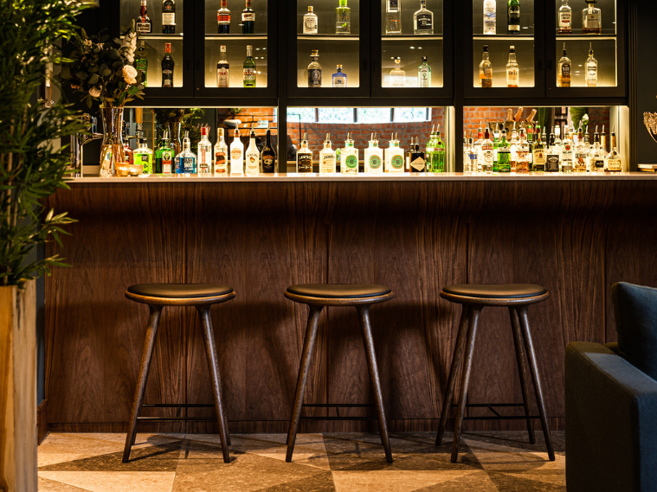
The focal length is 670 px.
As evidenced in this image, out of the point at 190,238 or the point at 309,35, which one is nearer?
the point at 190,238

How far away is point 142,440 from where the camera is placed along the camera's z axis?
265 centimetres

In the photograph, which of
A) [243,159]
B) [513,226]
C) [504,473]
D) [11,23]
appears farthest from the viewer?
[243,159]

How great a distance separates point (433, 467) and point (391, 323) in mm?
610

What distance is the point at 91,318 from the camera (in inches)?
107

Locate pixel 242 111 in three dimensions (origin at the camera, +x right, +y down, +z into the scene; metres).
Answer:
(-0.56, -0.89, 4.35)

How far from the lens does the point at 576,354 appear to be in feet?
5.86

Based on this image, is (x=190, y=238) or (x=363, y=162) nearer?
(x=190, y=238)

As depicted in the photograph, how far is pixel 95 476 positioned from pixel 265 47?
2.81m

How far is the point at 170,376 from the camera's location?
2.73 m

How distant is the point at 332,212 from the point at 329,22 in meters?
2.00

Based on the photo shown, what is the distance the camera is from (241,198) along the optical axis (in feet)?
8.48

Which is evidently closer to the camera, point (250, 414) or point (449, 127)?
point (250, 414)

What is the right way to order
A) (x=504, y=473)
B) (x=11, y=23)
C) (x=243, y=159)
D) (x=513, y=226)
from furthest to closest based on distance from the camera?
(x=243, y=159), (x=513, y=226), (x=504, y=473), (x=11, y=23)

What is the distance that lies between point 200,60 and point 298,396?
2484 mm

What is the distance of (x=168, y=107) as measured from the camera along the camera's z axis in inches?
163

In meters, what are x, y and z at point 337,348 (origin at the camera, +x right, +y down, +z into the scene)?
(0.04, 0.43, 2.76)

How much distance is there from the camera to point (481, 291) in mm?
2365

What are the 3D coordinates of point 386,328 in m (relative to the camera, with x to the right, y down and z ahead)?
(0.24, 0.34, 2.77)

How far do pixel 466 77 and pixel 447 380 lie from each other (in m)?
2.26

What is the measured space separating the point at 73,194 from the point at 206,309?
2.38 feet

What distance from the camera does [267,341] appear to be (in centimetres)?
274

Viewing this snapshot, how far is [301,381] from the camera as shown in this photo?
2383 millimetres
